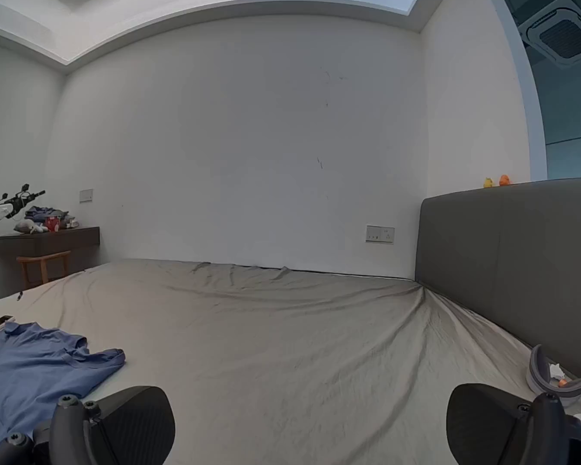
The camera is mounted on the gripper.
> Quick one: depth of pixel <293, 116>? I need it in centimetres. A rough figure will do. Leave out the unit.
141
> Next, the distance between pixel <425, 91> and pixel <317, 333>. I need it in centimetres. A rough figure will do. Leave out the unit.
164
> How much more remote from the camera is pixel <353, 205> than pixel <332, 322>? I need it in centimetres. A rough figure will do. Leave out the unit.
72
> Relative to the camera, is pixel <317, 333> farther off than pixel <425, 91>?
No.
